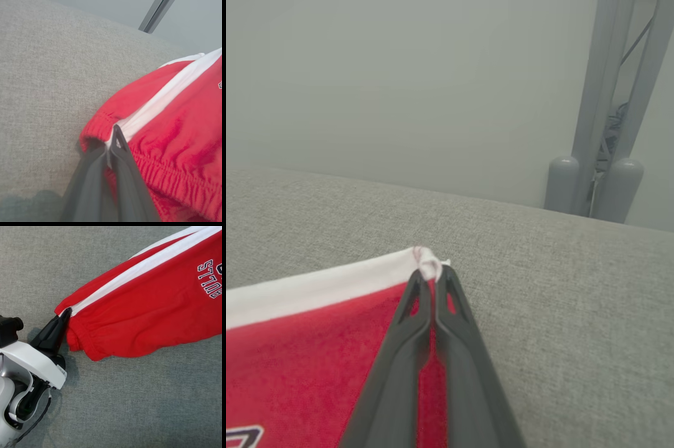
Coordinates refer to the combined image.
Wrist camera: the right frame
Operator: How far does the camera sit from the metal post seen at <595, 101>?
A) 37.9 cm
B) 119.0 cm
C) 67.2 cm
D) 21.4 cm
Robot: A
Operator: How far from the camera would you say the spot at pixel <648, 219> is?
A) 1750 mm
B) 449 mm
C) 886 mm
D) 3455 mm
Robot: B
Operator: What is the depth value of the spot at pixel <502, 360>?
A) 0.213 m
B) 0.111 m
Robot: B
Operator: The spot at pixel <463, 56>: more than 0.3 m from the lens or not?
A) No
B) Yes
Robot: B
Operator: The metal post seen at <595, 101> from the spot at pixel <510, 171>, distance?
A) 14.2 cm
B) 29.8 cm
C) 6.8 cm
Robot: A
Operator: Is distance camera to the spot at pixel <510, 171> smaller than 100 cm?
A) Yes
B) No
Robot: A
